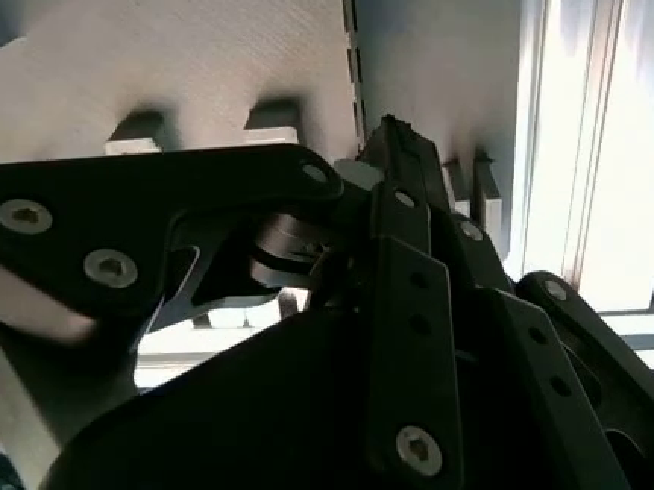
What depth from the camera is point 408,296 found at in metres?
0.092

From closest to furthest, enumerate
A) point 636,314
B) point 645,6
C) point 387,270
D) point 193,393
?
point 193,393 < point 387,270 < point 645,6 < point 636,314

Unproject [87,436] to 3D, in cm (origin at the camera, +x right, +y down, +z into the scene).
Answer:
(-2.5, 2.0, 6.4)

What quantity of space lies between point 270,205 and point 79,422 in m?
0.046

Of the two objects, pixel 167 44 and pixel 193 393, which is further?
pixel 167 44

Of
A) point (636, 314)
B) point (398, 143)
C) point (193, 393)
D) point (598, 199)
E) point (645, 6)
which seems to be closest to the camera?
point (193, 393)

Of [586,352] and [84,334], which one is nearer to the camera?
[84,334]

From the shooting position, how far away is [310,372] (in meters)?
0.081

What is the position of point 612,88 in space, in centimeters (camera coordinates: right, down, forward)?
(9.7, -5.3, 19.5)

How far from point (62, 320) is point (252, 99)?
0.450 ft

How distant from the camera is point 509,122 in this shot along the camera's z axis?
0.200m

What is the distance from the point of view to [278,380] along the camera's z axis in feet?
0.258

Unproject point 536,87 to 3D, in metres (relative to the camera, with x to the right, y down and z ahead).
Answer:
(0.071, -0.053, 0.196)

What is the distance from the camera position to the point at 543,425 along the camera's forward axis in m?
0.077

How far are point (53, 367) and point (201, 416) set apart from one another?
22 millimetres

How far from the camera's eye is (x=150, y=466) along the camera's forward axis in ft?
0.209

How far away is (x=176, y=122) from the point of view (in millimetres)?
206

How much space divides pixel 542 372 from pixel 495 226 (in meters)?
0.116

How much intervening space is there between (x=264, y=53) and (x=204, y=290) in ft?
0.350

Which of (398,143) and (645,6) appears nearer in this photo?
(398,143)

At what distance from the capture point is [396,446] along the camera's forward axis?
0.069 meters

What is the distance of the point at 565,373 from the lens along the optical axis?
0.087 m
